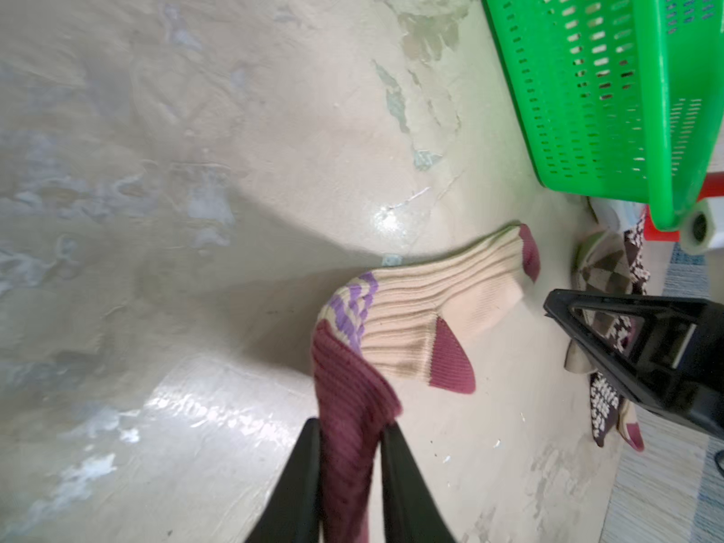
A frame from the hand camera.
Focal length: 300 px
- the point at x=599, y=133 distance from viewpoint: 21.7 cm
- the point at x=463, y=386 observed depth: 20.9 cm
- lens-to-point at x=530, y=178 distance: 28.0 cm
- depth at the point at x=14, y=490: 10.4 cm
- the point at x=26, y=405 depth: 10.4 cm
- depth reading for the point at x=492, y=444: 28.7 cm
